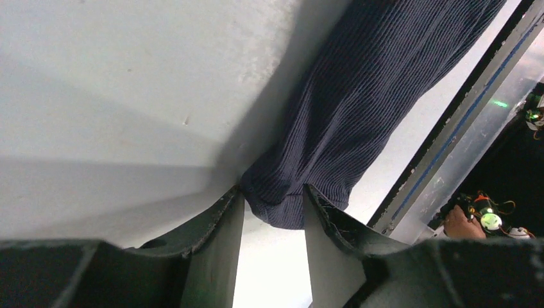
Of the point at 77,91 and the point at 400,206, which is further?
the point at 400,206

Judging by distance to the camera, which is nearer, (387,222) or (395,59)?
(395,59)

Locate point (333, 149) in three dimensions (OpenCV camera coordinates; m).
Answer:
(0.032, -0.002, 0.148)

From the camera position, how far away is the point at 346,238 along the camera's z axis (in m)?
0.076

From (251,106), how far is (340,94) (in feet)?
0.132

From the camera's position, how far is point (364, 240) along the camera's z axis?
73 millimetres

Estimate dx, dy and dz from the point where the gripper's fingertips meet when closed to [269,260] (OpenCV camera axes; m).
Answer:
(-0.002, 0.068, 0.079)

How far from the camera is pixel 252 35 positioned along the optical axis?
10.6 centimetres

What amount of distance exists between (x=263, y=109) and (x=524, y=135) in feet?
3.308

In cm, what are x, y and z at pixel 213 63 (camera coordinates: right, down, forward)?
(-2.2, -3.3, 10.2)

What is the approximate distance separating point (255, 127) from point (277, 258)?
0.480ft

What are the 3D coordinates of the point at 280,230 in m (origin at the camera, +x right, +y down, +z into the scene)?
(0.005, 0.058, 0.211)

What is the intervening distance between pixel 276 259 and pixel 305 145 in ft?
0.448

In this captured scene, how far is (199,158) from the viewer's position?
122 millimetres

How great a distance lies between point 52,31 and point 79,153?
37 millimetres

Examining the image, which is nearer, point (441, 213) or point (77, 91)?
point (77, 91)

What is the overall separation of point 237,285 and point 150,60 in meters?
0.183

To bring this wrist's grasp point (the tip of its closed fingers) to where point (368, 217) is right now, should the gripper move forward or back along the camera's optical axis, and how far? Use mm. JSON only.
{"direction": "forward", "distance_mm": 209}

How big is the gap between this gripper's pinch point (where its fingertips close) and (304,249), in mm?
141

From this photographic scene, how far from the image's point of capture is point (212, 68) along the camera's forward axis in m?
0.103

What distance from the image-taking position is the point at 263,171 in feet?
0.450

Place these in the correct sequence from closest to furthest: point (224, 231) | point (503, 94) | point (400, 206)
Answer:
point (224, 231) → point (400, 206) → point (503, 94)

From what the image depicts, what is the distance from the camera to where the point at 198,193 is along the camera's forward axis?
0.133 meters

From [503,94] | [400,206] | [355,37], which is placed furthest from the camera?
[503,94]

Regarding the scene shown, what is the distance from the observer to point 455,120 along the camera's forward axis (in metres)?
0.368

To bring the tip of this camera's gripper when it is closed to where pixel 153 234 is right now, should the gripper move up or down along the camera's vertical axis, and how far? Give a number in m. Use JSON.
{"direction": "down", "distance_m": 0.018}

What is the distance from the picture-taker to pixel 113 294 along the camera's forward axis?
0.119 ft
